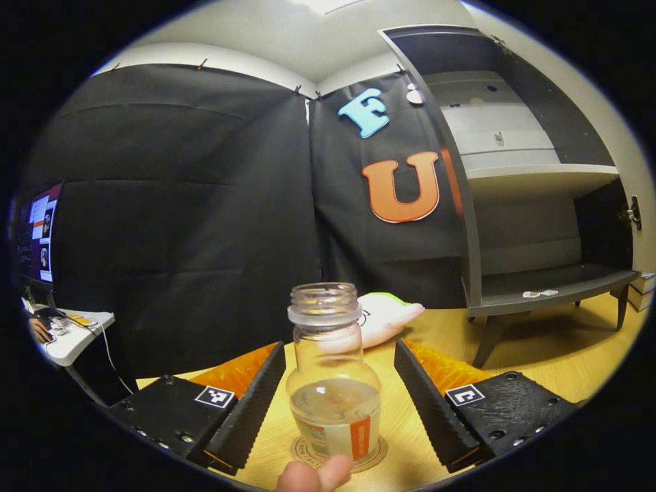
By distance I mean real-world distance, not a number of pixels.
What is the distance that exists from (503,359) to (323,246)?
77.9 cm

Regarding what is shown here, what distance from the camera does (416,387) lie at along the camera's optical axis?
0.087 m

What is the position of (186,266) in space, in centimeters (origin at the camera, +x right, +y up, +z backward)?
(-49.6, -7.7, -63.5)

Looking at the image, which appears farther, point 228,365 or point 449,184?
point 449,184

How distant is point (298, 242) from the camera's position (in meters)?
0.852

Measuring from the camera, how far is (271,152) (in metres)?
0.840

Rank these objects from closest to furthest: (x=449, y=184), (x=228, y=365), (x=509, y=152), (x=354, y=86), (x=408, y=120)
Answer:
(x=228, y=365) → (x=509, y=152) → (x=449, y=184) → (x=408, y=120) → (x=354, y=86)

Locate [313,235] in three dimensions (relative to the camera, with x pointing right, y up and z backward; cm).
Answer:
(-6.0, 4.9, -87.7)

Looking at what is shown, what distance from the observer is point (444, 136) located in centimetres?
22.7

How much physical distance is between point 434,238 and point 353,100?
900 millimetres

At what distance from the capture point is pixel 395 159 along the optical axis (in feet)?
2.483

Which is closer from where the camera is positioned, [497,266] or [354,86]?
[497,266]

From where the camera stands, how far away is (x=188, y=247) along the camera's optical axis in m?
0.644

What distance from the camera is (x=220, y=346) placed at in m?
0.664

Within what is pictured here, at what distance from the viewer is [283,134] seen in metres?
0.882

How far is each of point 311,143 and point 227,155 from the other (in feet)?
1.442

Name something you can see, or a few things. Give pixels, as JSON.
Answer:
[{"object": "coaster", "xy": [374, 454]}, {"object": "bottle", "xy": [334, 383]}]

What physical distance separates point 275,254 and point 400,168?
607mm
